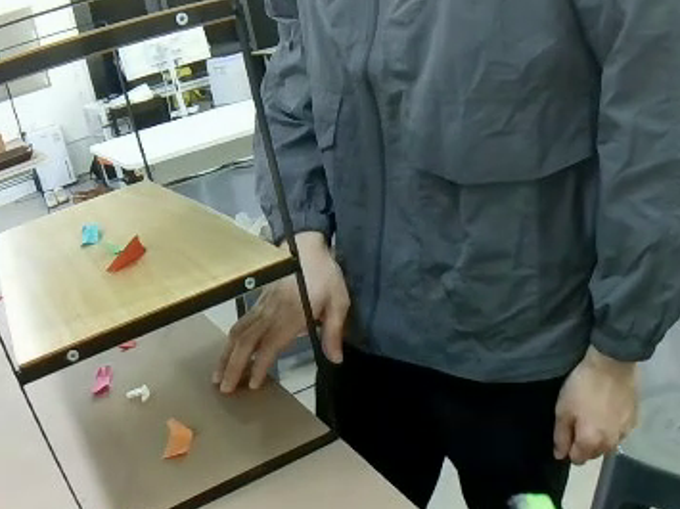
Point x=45, y=234 nearer to the lens than point x=46, y=305?
no
camera to point x=476, y=29 distance pls
Measure in metres. Just the number.
0.492
Does point x=182, y=54 appear closer to the camera than point x=634, y=127 in this picture?
no
Is the distance from the camera to point x=242, y=157 greater than the distance to point x=405, y=92?
yes
So how far is point x=405, y=92 from point x=634, y=127? Measure in metres. Just the number.
0.191
